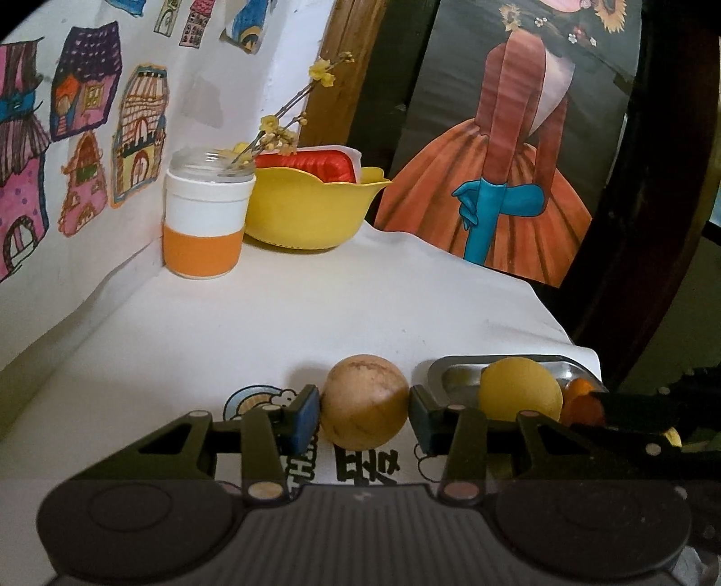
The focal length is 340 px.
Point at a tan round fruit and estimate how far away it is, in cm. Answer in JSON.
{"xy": [365, 401], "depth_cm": 13.5}
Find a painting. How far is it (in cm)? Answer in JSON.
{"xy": [495, 158], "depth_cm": 68.8}
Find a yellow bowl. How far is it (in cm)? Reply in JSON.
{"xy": [311, 212], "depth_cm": 32.8}
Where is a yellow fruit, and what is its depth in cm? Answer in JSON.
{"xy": [520, 390], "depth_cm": 18.9}
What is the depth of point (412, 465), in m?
0.176
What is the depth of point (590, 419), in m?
0.123
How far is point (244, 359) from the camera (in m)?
0.213
